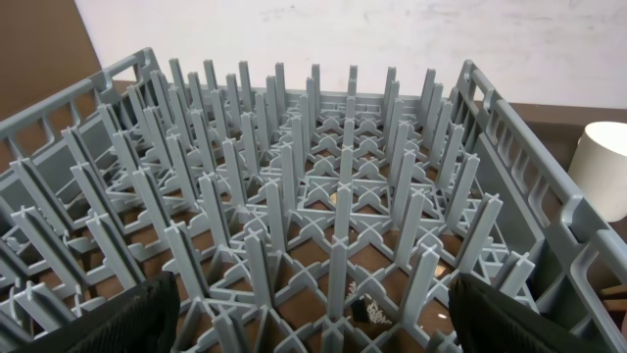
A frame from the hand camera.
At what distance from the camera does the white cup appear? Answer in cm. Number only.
29.5
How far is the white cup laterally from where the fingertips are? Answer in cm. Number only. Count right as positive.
26.5
